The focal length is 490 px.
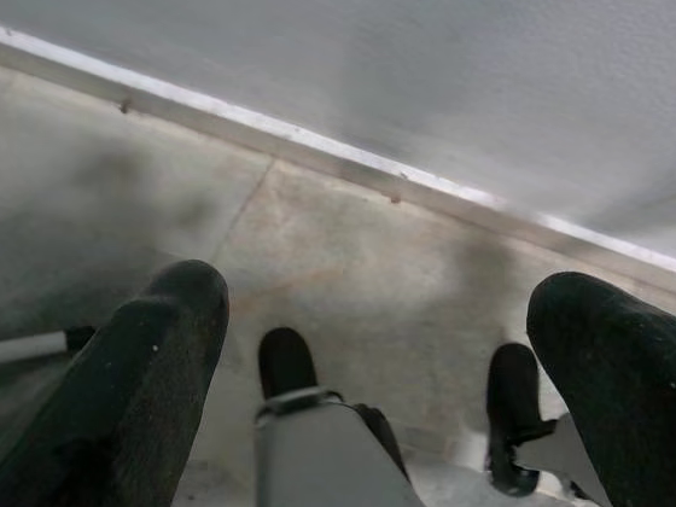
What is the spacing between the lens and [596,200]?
0.50 metres

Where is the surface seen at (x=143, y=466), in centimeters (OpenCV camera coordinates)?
(-2.5, 2.8, 6.4)

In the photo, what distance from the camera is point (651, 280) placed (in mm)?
666

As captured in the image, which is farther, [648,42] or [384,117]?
[384,117]

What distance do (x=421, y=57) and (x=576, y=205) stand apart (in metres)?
0.28

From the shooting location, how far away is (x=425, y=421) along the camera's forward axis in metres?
0.65

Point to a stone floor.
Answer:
[355, 262]

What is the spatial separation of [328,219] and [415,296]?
0.16 m

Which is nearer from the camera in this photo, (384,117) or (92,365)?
(92,365)

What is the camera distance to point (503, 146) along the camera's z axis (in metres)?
0.45

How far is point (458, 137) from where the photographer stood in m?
0.46

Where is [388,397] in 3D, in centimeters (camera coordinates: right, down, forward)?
(6.6, 19.2, 65.0)

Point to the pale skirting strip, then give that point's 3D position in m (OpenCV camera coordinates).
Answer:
(320, 145), at (-0.021, -0.127, 0.572)

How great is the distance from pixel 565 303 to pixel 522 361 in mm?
631

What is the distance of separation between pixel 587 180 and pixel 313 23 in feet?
0.97

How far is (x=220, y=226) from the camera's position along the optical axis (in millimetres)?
648

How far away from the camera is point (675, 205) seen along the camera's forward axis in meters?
0.46

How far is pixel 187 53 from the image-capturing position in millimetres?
471
